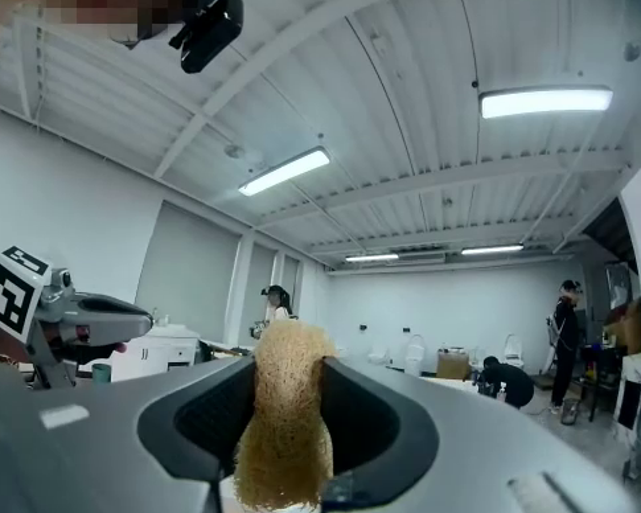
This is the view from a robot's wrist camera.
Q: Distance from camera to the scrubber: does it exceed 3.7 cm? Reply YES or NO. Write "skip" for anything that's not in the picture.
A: YES
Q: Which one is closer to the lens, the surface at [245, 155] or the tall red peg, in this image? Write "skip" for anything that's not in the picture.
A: skip
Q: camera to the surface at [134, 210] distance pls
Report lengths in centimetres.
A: 188 cm.
